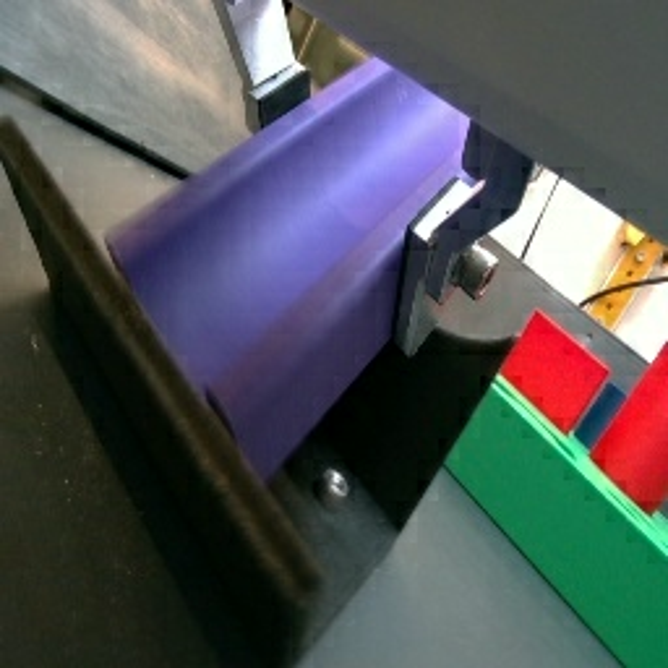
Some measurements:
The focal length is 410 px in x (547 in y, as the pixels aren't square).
**Question:** Not the pixel distance, the real one: how far is point column 470, row 609 from point column 410, row 637? (in mm) Digits only.
**Answer:** 47

**Question:** Not the pixel distance, the real one: how far is point column 648, row 319 from point column 570, row 384? (in mm) Digits only.
**Answer:** 321

**Question:** Not the pixel distance, the real one: how far is point column 79, row 246 from point column 562, row 481? (in mm) Digits only.
**Answer:** 249

**Question:** Which is closest to the camera between point column 570, row 384 and point column 648, row 319?
**Answer:** point column 570, row 384

